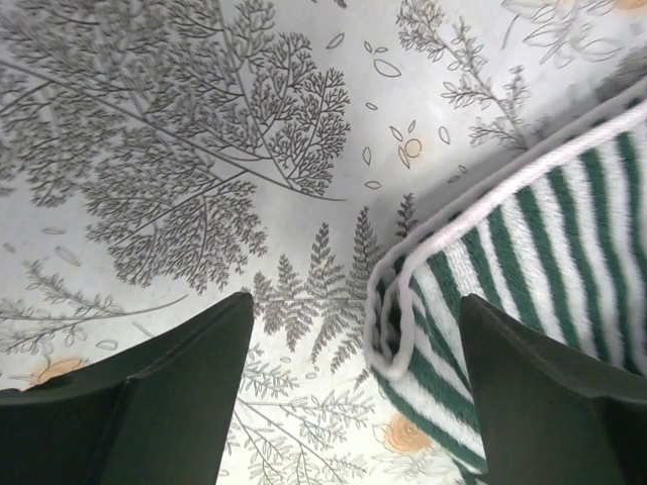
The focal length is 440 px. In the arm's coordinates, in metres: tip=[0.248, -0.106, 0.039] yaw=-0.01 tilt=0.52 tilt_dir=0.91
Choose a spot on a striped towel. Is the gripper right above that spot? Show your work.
Striped towel: pixel (624, 234)
Spot straight below the gripper: (326, 255)
Offset right in the image ≈ 0.143 m
Offset up in the image ≈ -0.004 m
Image right, in the arm's axes = (cos(yaw), sin(yaw)) = (cos(-0.01), sin(-0.01)) = (1.000, -0.010)
Image up, in the arm's axes = (-sin(yaw), cos(yaw)) = (0.010, 1.000)
Move = offset right × image right + offset up × image up = 0.143 × (1.000, -0.010) + (-0.004) × (0.010, 1.000) = (0.143, -0.005) m
Target = tip + move = (0.248, -0.106) + (0.143, -0.005) = (0.391, -0.111) m
Distance to move = √(0.143² + (-0.005)²) = 0.143 m
Lined up (within 0.02 m)? 0.143 ≥ 0.02, so no
